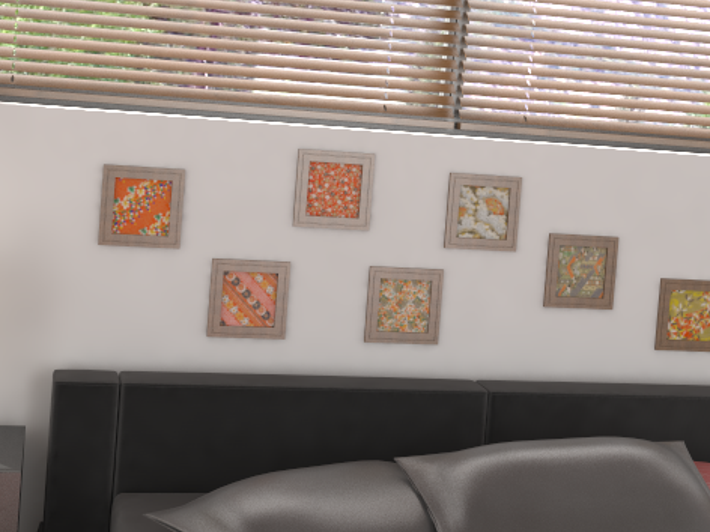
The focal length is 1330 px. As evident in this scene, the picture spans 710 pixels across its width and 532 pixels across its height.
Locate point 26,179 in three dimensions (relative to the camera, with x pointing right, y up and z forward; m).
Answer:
(-0.80, 0.21, 3.28)

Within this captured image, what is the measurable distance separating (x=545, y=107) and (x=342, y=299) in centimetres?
87

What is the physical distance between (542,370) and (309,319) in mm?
664

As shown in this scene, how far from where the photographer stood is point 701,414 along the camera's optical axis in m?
3.55

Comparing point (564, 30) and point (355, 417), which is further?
point (564, 30)

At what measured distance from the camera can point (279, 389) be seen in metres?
3.29

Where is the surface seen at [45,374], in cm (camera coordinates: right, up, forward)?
(-76, -27, 335)

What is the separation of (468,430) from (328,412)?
367 mm

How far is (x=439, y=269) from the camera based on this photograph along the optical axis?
11.6 feet

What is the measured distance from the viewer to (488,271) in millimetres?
3568

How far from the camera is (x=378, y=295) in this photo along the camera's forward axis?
3.50 meters

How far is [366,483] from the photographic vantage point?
2.94 metres

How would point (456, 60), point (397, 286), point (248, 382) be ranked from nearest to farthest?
point (248, 382)
point (397, 286)
point (456, 60)

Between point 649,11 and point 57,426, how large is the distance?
6.67 feet

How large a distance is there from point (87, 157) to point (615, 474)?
1471 mm

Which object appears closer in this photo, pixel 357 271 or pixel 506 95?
pixel 357 271

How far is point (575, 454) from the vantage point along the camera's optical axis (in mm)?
2971

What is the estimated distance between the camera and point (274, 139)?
11.1ft

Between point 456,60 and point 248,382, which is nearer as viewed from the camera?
point 248,382

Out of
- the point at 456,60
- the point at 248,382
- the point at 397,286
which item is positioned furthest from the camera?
the point at 456,60

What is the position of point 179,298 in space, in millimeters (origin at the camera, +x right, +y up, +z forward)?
(-441, -80, 3399)

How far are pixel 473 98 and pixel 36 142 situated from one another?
125cm

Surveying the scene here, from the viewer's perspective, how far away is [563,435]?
3473mm
